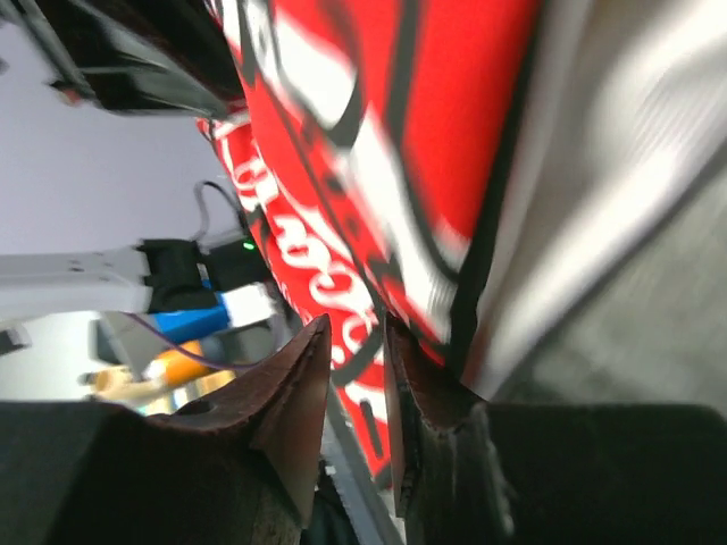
From the printed cloth at (375,136) to the point at (433,315) it is 4.3 centimeters.
The z-distance from the camera to the printed cloth at (375,136) is 9.3 centimeters.
The distance from the camera to the point at (433,315) is 10.6 centimeters.
The range from the camera to the point at (108,64) is 21.5 centimeters.
The depth at the point at (424,341) is 11.6 centimeters.
In camera coordinates, the point at (492,192) has a depth of 8.5 centimeters.
